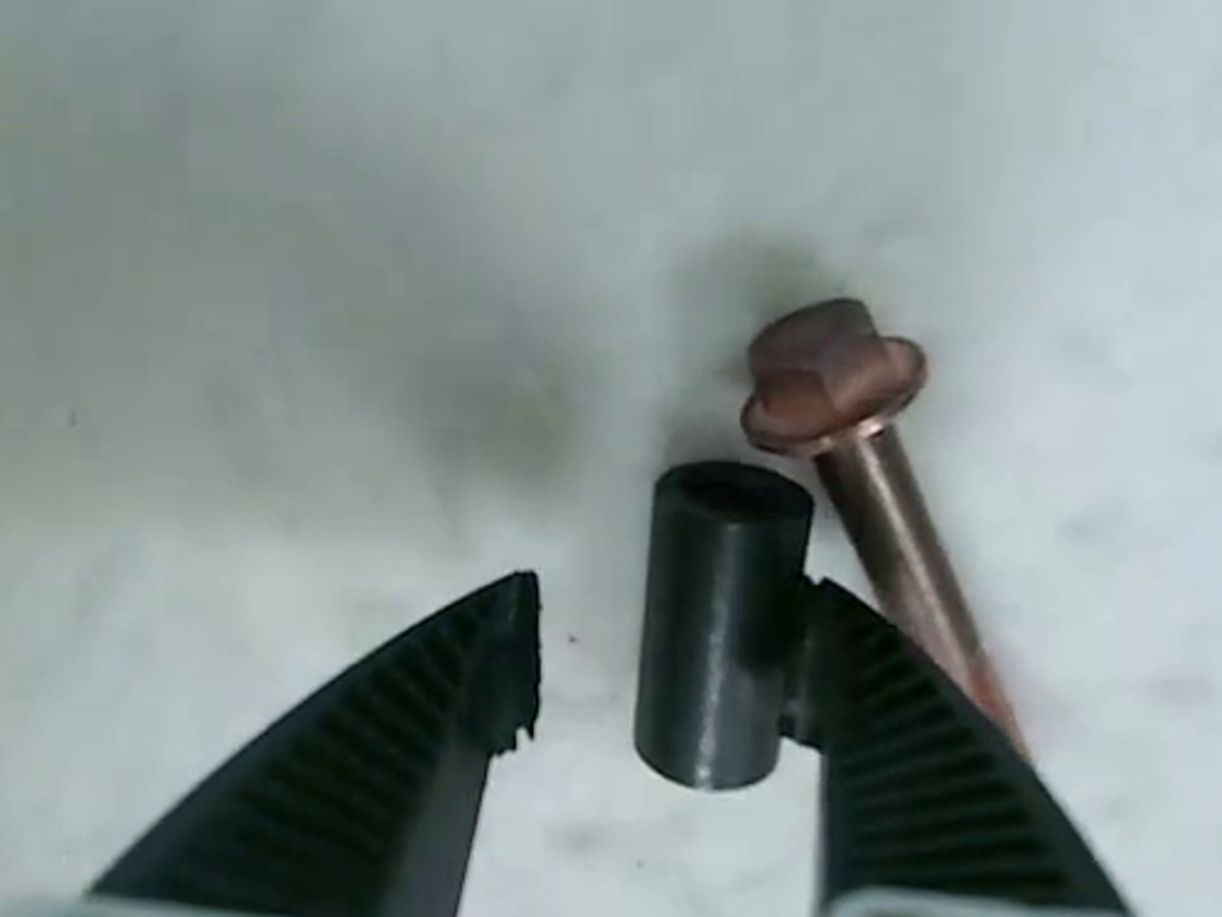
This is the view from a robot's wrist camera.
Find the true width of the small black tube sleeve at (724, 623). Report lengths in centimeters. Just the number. 1.8
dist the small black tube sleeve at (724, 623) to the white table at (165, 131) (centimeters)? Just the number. 7.8
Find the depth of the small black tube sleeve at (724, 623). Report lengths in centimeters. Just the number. 11.7
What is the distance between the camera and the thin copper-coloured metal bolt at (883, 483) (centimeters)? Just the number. 12.4
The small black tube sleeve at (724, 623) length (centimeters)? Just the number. 3.7
